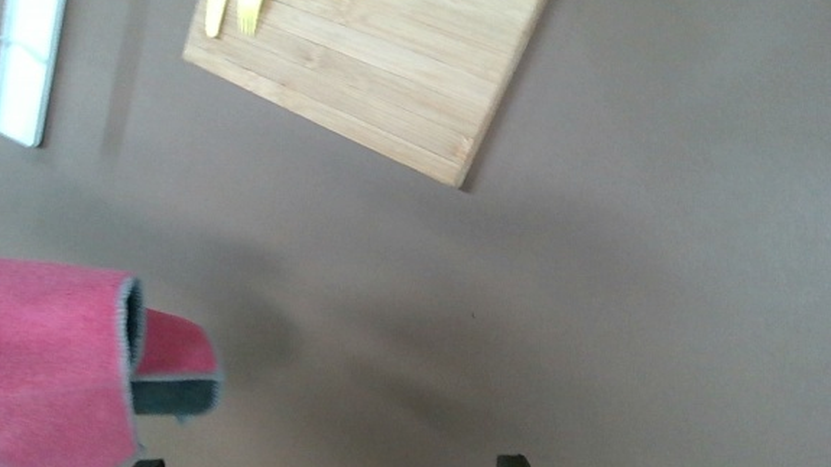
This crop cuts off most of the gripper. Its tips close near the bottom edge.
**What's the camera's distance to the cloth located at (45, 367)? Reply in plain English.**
About 13.2 inches from the camera.

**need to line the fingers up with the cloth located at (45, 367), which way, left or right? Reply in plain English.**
Left, no doubt.

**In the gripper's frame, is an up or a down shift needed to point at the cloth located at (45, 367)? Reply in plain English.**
Shift down.

